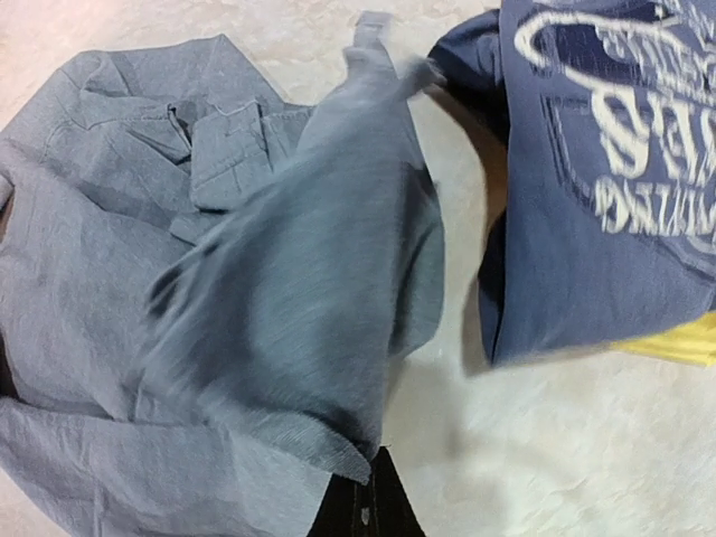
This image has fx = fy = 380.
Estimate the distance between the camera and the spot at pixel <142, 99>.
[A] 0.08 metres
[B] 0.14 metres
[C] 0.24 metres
[C] 0.24 metres
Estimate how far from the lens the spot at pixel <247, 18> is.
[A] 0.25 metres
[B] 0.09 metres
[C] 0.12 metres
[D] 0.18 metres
[A] 0.25 metres
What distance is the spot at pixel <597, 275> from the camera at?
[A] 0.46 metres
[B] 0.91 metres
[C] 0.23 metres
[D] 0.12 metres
[D] 0.12 metres
